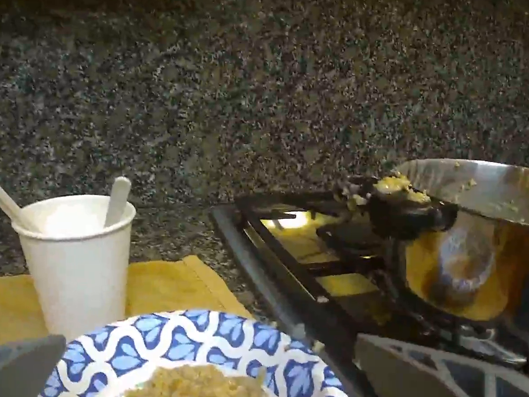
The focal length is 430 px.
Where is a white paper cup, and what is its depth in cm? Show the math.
Location: (76, 261)
Edges: (32, 278), (129, 245)
Apparent size = √((129 - 32)² + (278 - 245)²) = 102 px
Actual size ≈ 7.2 cm
Distance from the camera = focal length × actual size / apparent size = 430 × 7.2 / 102 = 30.4 cm
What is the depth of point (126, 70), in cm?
60.0
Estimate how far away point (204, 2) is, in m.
0.591
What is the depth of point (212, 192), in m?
0.694
